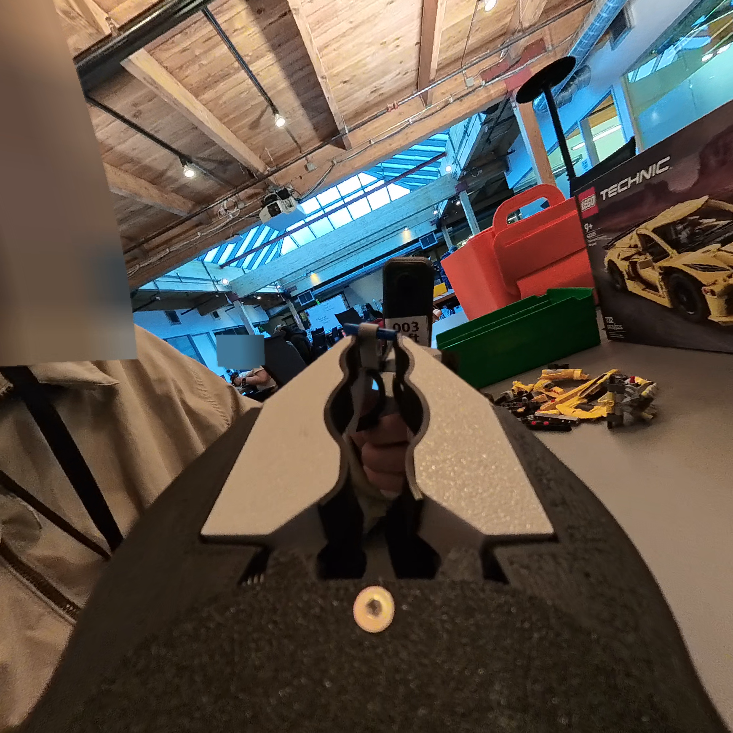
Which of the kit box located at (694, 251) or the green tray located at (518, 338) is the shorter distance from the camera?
the kit box

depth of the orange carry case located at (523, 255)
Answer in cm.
around 77.3 cm

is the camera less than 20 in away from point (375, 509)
yes

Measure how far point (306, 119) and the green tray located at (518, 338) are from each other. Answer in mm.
around 4801 mm

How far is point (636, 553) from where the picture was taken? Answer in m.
around 0.057 m

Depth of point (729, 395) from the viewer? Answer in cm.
around 32.6 cm

